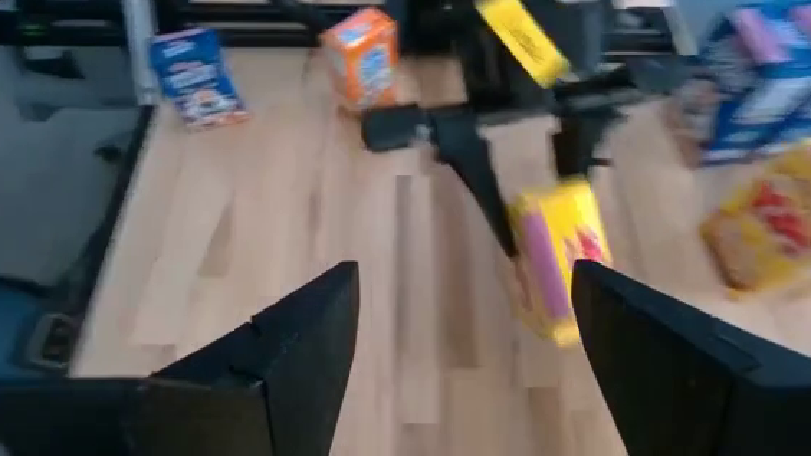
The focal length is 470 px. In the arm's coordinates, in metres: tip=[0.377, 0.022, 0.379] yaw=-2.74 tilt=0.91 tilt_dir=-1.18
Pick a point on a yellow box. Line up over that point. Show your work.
Yellow box: pixel (790, 233)
Going straight down, the gripper lands at: (427, 434)
Offset right in the image ≈ 0.232 m
Offset up in the image ≈ 0.100 m
Image right, in the arm's axes = (cos(yaw), sin(yaw)) = (cos(-2.74), sin(-2.74)) = (-0.920, -0.391)
Image up, in the arm's axes = (-sin(yaw), cos(yaw)) = (0.391, -0.920)
Move = offset right × image right + offset up × image up = 0.232 × (-0.920, -0.391) + 0.100 × (0.391, -0.920) = (-0.174, -0.183) m
Target = tip + move = (0.377, 0.022) + (-0.174, -0.183) = (0.203, -0.161) m
Distance to move = √((-0.174)² + (-0.183)²) = 0.253 m
Lined up already (within 0.02 m)? 0.253 ≥ 0.02, so no
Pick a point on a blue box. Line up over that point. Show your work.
Blue box: pixel (761, 68)
Going straight down, the gripper lands at: (427, 434)
Offset right in the image ≈ 0.225 m
Offset up in the image ≈ 0.208 m
Image right, in the arm's axes = (cos(yaw), sin(yaw)) = (cos(-2.74), sin(-2.74)) = (-0.920, -0.391)
Image up, in the arm's axes = (-sin(yaw), cos(yaw)) = (0.391, -0.920)
Move = offset right × image right + offset up × image up = 0.225 × (-0.920, -0.391) + 0.208 × (0.391, -0.920) = (-0.126, -0.279) m
Target = tip + move = (0.377, 0.022) + (-0.126, -0.279) = (0.251, -0.257) m
Distance to move = √((-0.126)² + (-0.279)²) = 0.306 m
Lined up already (within 0.02 m)? 0.306 ≥ 0.02, so no
